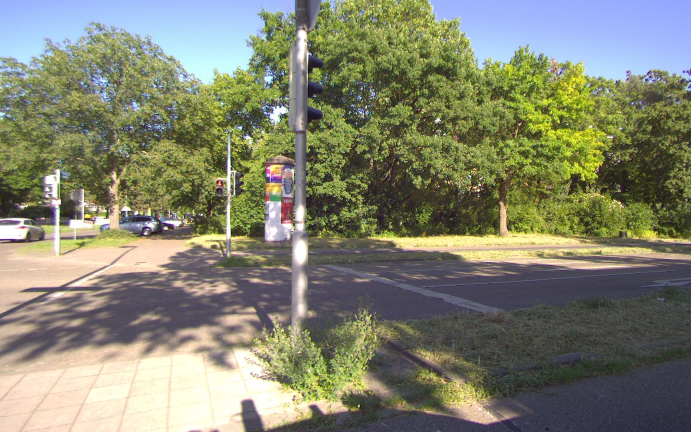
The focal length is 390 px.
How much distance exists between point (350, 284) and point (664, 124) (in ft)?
130

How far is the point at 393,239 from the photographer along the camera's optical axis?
2152 centimetres

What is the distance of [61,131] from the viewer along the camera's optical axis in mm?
19851

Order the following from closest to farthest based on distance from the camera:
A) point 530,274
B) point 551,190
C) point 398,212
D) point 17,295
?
point 17,295, point 530,274, point 398,212, point 551,190

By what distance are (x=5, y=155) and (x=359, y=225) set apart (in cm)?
1979

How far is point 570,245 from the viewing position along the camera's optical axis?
70.1 ft

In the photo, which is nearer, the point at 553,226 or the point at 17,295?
the point at 17,295

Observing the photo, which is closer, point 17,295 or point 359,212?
point 17,295

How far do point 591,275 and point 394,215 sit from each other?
15.4m

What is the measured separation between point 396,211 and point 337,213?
4004 mm

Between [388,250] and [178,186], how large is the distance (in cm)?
1112

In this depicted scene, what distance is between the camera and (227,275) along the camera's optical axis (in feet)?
34.9

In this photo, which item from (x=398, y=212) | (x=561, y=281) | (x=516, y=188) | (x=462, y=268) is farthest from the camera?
(x=516, y=188)

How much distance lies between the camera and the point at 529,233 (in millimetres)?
30352

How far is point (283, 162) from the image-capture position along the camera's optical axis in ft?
62.2

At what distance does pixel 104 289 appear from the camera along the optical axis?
8148 mm

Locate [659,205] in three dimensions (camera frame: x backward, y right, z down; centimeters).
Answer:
(-3555, 2861, -94)

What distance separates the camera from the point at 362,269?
1182 cm

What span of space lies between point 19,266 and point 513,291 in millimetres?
14026

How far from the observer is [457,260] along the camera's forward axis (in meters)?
15.0

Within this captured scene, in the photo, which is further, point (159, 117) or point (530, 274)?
point (159, 117)

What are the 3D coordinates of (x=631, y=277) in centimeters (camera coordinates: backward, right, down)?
(-996, 727, 151)

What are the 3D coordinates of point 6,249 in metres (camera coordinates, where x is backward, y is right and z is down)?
(-18.35, -15.65, 1.50)
